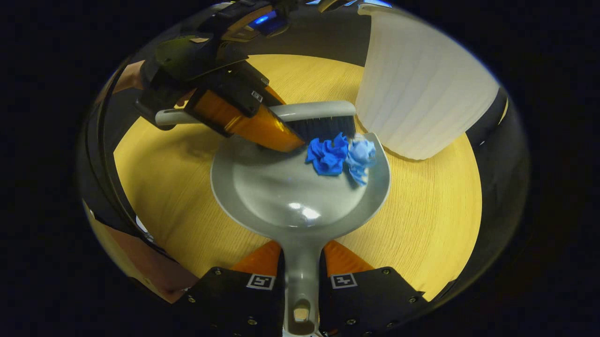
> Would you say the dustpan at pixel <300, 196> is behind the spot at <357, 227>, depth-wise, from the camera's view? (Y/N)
Y.
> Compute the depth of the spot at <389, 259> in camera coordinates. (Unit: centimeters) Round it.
Its depth is about 14 centimeters.
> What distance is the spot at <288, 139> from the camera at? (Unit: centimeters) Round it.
14 centimeters.
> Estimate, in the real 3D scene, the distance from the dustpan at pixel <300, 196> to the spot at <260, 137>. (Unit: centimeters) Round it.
They're about 9 centimeters apart.
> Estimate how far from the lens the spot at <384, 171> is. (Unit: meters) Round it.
That's 0.15 meters.
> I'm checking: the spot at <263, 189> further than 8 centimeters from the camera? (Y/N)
Y.
